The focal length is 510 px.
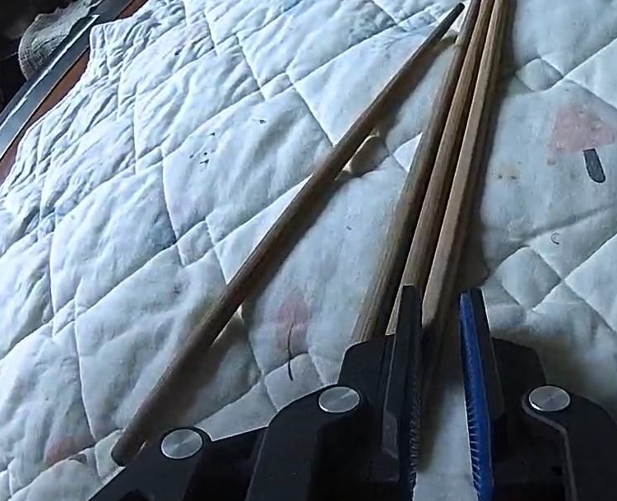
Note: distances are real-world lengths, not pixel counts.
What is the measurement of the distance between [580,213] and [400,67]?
0.108 m

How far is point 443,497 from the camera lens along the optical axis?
4.35 inches

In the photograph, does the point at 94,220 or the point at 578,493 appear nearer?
the point at 578,493

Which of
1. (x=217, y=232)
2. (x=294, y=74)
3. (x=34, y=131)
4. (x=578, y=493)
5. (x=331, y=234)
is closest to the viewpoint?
(x=578, y=493)

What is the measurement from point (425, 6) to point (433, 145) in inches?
4.27

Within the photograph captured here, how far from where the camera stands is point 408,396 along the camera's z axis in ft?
0.283

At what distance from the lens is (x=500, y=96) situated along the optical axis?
17.4cm

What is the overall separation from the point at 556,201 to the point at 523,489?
10.1 centimetres

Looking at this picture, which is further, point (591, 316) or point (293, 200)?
point (293, 200)

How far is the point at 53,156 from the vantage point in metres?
0.311

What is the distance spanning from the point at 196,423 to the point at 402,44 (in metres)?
0.181

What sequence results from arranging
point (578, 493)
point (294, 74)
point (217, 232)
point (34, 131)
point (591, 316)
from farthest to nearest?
point (34, 131), point (294, 74), point (217, 232), point (591, 316), point (578, 493)

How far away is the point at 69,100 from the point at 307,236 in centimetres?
27.6

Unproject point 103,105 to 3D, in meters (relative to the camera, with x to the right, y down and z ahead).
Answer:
(-0.145, -0.092, 0.320)

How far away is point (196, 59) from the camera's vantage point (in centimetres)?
29.7

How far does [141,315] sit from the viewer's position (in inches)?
7.44

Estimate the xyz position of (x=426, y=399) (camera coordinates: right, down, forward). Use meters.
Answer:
(0.029, 0.039, 0.124)

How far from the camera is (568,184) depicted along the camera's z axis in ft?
0.465

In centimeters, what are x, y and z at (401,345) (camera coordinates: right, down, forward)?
(1.8, 1.9, 9.9)

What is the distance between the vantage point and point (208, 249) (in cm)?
19.4

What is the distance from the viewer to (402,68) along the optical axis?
0.198m

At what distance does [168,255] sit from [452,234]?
115mm

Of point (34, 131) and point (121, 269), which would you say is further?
point (34, 131)
